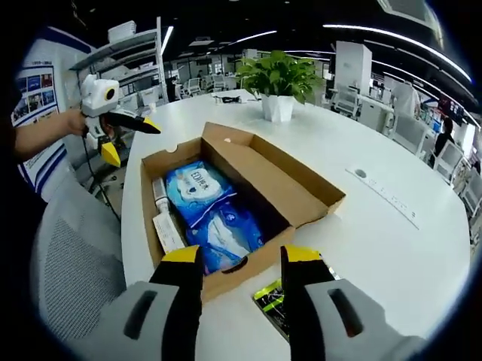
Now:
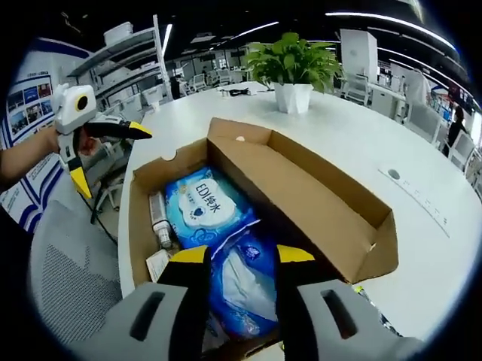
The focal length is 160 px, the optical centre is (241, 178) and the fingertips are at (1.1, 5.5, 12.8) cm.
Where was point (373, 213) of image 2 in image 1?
[328, 197]
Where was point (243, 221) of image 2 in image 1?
[224, 194]
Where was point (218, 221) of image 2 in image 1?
[208, 195]
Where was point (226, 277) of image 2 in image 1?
[210, 232]
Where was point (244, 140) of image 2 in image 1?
[230, 141]
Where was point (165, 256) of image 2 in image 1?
[168, 215]
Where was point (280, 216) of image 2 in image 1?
[254, 193]
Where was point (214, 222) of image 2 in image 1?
[204, 195]
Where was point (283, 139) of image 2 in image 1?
[262, 142]
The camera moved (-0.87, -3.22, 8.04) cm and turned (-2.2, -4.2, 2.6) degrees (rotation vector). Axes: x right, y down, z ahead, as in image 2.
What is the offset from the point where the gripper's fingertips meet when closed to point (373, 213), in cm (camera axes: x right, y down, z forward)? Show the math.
In image 1: (328, 197)
Lens distortion: too large to triangulate
Estimated depth ≈ 17.6 cm
Right of the camera ≈ 19.9 cm
Down from the camera ≈ 5.3 cm
Offset = (right, down, depth) − fingertips = (19.9, 5.3, 17.6) − (1.1, 5.5, 12.8) = (18.8, -0.2, 4.8) cm
Between the fingers? no
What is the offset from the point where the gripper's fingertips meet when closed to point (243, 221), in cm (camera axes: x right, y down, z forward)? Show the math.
In image 1: (224, 194)
Lens distortion: small
Without the rotation = (224, 194) rotated by (2.2, 4.2, -2.6) degrees = (236, 188)
Parallax in y = 188 − 221 = -33 px
Pixels from centre = 188 − 178 = 10 px
Depth = (focal length × move down − pixels from centre × move ahead) ÷ parallax = (160 × (-3.22) − 10 × 8.04) ÷ (-33) = (-515.2 − 80.4) ÷ (-33) = -595.6 ÷ (-33) = 18.0 cm
Right of the camera ≈ 0.1 cm
Down from the camera ≈ 5.0 cm
Offset = (right, down, depth) − fingertips = (0.1, 5.0, 18.0) − (1.1, 5.5, 12.8) = (-1.0, -0.5, 5.2) cm
Between the fingers? no
